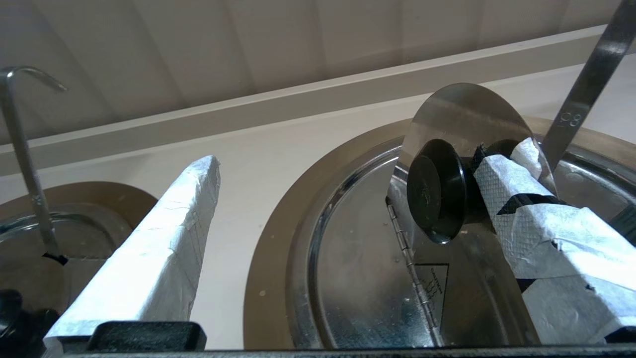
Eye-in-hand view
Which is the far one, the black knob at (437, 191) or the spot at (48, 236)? The spot at (48, 236)
